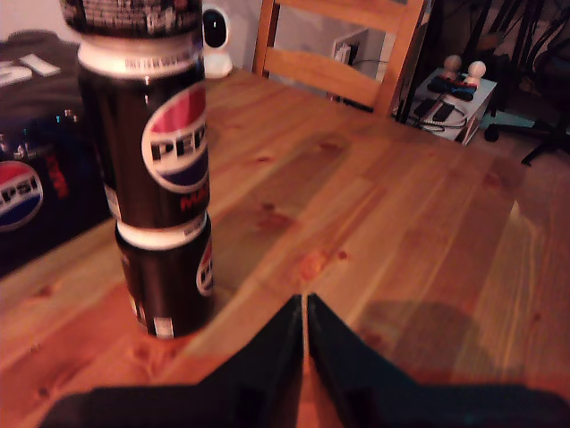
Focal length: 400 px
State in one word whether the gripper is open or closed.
Closed
How much distance separates the camera from the wooden chair @ 337,44? I need it in metres.
1.387
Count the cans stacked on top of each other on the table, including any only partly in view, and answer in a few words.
Three stacked cans
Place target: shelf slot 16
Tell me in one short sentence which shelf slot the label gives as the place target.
The place target is shelf slot 16.
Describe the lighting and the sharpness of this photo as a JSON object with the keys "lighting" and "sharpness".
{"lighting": "dim and warm", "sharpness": "slightly soft"}
